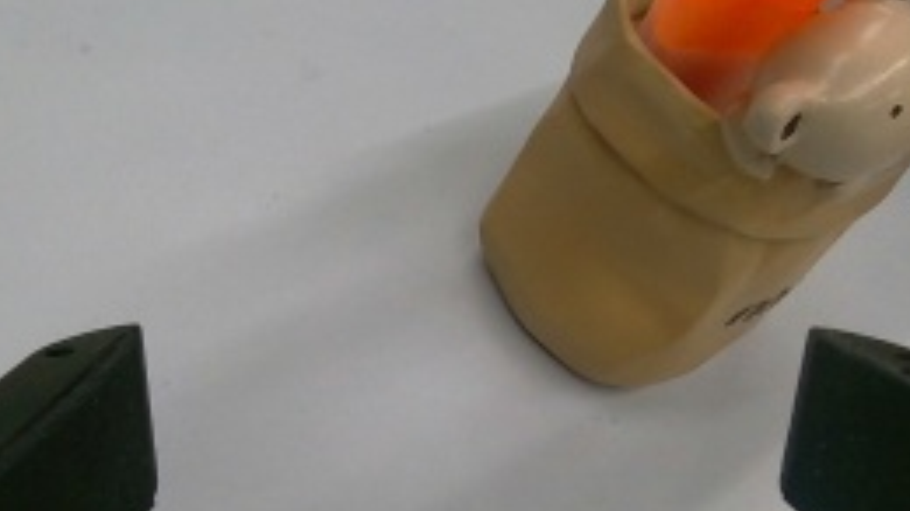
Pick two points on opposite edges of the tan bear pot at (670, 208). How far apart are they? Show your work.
True size ≈ 6.5 cm
Edge pixels: (595, 23), (822, 250)
Size in the image = sqrt((822 - 595)^2 + (250 - 23)^2) = 321 px
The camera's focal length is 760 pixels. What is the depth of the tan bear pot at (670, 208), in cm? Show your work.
Depth = focal length * true size / size in the image = 760 * 6.5 / 321 = 15.4 cm
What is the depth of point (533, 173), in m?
0.171
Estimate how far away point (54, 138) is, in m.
0.197
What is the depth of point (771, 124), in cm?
11.1
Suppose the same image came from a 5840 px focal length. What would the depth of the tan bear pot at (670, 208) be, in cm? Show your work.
Depth = focal length * true size / size in the image = 5840 * 6.5 / 321 = 118.3 cm
